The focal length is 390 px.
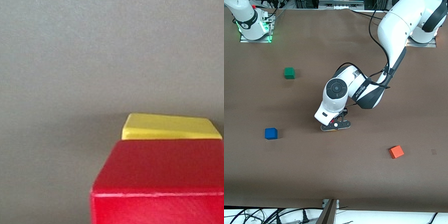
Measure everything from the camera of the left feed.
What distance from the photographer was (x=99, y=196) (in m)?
0.139

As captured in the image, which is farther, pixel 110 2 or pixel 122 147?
pixel 110 2

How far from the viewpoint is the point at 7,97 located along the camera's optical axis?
24.7 cm

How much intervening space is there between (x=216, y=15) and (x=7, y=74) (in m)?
0.128

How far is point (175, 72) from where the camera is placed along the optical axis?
233 millimetres

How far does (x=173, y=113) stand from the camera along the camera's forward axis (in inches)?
9.32

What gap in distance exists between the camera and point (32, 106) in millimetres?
246

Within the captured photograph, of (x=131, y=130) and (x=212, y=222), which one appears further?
(x=131, y=130)

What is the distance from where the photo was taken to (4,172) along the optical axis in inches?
10.00

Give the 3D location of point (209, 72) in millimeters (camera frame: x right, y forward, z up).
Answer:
(59, 230, 24)

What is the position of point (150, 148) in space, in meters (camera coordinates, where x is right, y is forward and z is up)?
(0.017, 0.173, -0.016)

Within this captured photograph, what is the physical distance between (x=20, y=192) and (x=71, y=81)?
2.98 inches

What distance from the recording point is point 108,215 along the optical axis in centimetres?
14.0

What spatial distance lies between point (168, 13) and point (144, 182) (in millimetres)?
123

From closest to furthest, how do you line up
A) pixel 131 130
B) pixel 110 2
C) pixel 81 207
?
pixel 131 130 < pixel 110 2 < pixel 81 207

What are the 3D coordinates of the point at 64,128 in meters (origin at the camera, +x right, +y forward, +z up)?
(-0.027, 0.246, -0.010)

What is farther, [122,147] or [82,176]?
[82,176]

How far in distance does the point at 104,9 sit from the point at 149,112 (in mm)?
66

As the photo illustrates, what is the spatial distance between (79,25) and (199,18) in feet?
0.233

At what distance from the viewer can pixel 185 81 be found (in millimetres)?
233

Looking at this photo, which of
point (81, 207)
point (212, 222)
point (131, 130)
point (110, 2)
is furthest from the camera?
point (81, 207)

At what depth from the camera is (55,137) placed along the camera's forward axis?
9.73 inches

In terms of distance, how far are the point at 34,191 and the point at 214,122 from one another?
0.119 m
